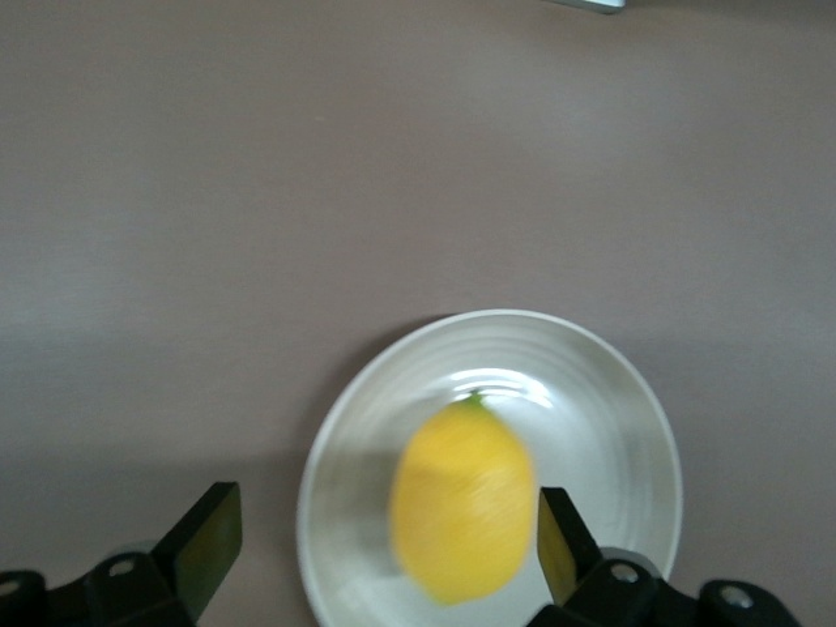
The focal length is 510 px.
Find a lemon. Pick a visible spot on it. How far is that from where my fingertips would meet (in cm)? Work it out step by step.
Where the fingertips would meet: at (390, 510), depth ~ 16.4 cm
Lemon: at (463, 508), depth ~ 20.2 cm
Forward = object depth - fingertip depth = 20.2 - 16.4 = 3.8 cm
Right of the fingertips ~ 2.7 cm
Down from the fingertips ~ 1.4 cm
Total distance = sqrt(forward**2 + right**2 + down**2) = sqrt(3.8**2 + 2.7**2 + 1.4**2) = 4.9 cm
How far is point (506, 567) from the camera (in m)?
0.205
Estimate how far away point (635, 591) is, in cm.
9.8
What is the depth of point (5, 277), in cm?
22.5
